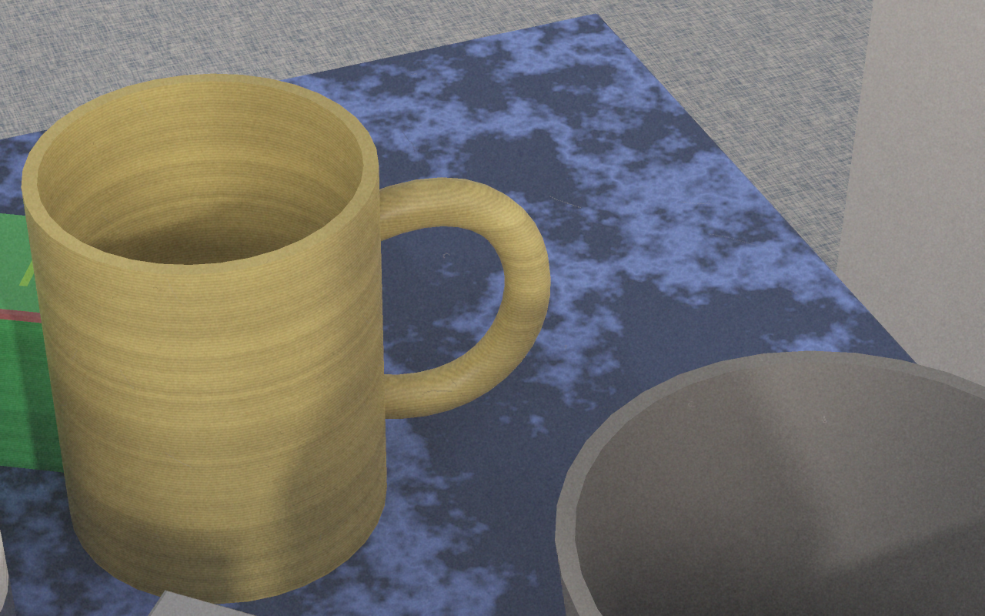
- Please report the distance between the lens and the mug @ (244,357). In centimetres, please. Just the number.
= 40.9
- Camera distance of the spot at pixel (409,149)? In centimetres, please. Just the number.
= 58.2
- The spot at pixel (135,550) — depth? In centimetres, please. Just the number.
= 44.3
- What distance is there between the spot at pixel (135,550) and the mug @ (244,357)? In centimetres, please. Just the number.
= 5.9
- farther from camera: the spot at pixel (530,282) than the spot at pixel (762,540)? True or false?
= true
